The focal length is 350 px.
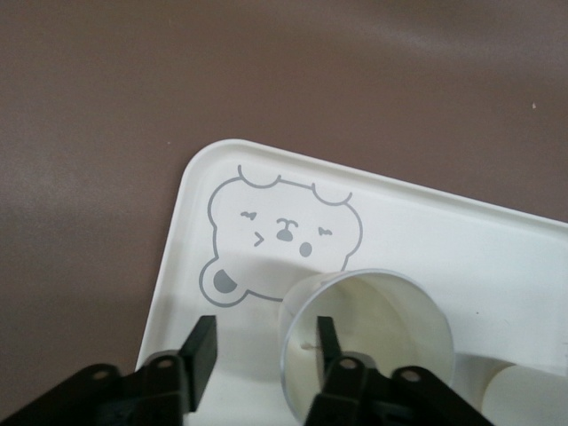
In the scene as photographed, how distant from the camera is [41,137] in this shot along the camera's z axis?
207 millimetres

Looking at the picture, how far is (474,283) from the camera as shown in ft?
0.799

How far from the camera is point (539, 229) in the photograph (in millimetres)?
253

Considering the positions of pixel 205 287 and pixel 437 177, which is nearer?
pixel 205 287

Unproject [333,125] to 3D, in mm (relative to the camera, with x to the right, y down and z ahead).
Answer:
(32, -63, 238)

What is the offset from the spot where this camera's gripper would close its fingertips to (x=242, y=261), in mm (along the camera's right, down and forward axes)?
(-18, -34, 54)

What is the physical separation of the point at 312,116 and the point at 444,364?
0.549 ft

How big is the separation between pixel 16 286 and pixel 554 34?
422 millimetres

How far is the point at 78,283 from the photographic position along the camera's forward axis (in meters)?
0.204

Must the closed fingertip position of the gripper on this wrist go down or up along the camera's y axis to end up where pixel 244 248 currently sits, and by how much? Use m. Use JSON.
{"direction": "up", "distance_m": 0.042}

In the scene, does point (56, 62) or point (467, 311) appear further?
point (467, 311)

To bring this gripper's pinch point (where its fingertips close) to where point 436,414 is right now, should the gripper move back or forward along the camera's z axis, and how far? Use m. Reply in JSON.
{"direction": "back", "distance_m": 0.071}

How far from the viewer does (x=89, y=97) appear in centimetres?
21.4

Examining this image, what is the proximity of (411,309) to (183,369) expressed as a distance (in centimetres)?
12.7

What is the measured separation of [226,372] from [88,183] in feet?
0.473

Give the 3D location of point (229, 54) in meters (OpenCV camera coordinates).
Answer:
(-0.039, -0.109, 0.230)

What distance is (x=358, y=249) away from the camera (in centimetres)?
23.2

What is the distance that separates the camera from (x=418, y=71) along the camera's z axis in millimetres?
252

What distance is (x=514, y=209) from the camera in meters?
0.256

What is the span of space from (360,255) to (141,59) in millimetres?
192

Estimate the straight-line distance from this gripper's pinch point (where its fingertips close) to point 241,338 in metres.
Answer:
0.055

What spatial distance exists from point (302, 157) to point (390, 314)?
0.370 feet

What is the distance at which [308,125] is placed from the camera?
0.235m

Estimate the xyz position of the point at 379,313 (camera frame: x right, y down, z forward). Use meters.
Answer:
(0.059, 0.062, 0.218)

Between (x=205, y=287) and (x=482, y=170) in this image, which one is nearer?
(x=205, y=287)
